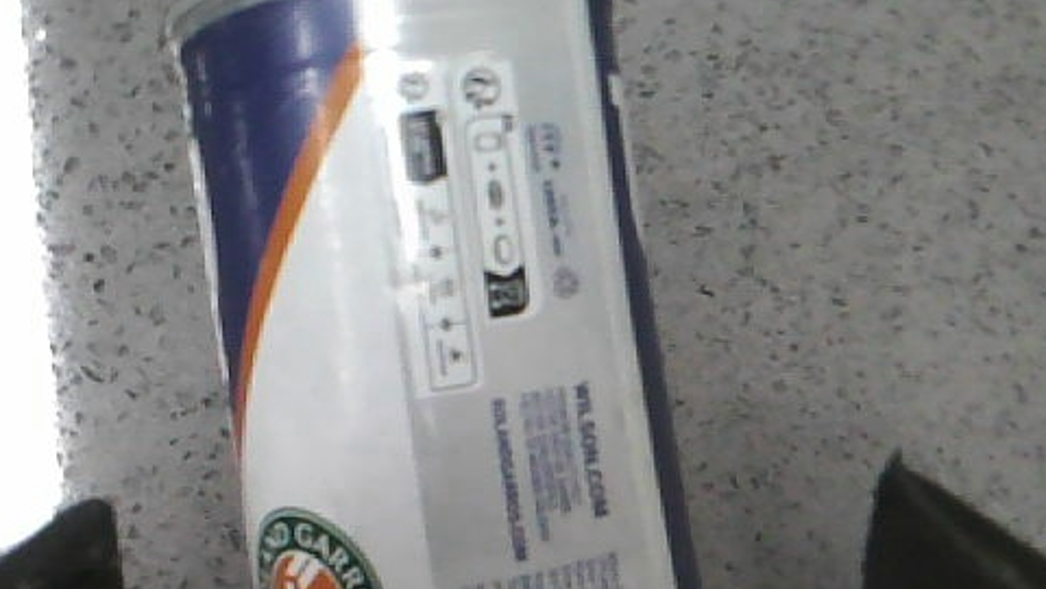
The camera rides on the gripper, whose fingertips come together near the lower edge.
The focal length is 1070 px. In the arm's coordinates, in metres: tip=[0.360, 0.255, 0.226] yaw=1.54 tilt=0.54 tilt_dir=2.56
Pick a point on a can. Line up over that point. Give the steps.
Can: pixel (465, 426)
Where the gripper would land: (429, 525)
Offset right in the picture ~ 0.005 m
Offset up in the picture ~ 0.013 m
Picture right, in the arm's axes = (cos(yaw), sin(yaw)) = (cos(1.54), sin(1.54)) = (0.031, 1.000)
Picture up, in the arm's axes = (-sin(yaw), cos(yaw)) = (-1.000, 0.031)
Move = offset right * picture right + offset up * picture up = 0.005 * (0.031, 1.000) + 0.013 * (-1.000, 0.031) = (-0.013, 0.005) m
Target = tip + move = (0.360, 0.255) + (-0.013, 0.005) = (0.347, 0.260) m
Length of the move = sqrt((-0.013)**2 + 0.005**2) = 0.014 m
Lined up before moving (within 0.02 m)? 0.014 < 0.02, so yes
